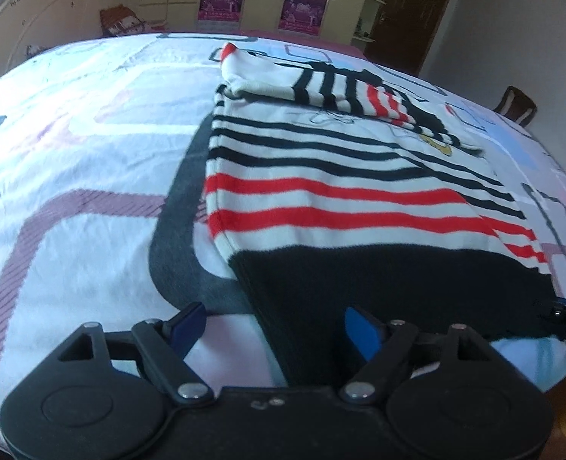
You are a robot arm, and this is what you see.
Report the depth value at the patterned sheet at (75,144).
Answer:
203 millimeters
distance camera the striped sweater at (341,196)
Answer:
224 millimeters
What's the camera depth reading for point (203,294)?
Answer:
146 millimeters
